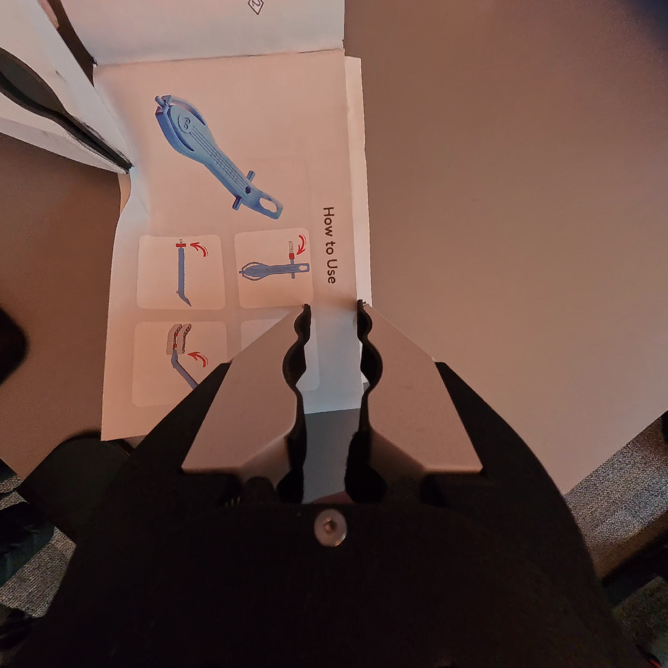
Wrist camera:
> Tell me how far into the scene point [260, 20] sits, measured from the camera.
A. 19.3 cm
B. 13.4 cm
B. 13.4 cm
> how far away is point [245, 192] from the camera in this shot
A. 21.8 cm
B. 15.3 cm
B. 15.3 cm
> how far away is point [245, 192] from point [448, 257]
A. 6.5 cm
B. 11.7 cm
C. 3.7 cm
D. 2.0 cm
B. 11.7 cm
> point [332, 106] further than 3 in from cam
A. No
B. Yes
B. Yes
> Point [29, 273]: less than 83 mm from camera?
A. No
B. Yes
A. No
